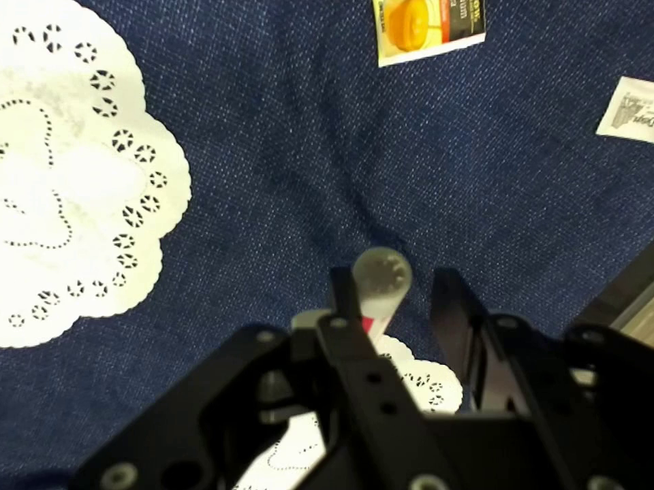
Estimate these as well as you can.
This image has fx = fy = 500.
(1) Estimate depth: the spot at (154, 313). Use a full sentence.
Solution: The picture puts the spot at (154, 313) at a depth of 13.9 inches.
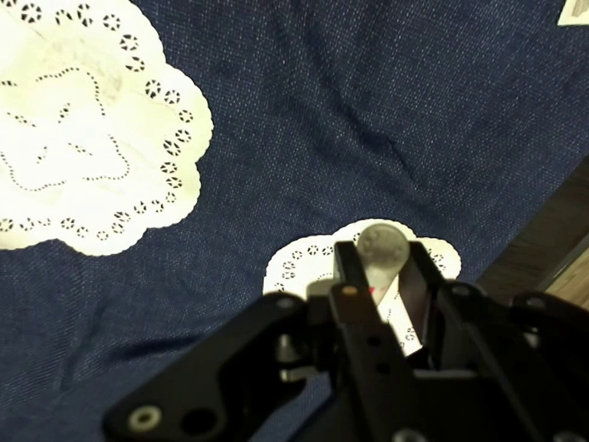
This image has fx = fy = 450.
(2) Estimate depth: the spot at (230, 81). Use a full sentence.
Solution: The picture puts the spot at (230, 81) at a depth of 13.4 inches.
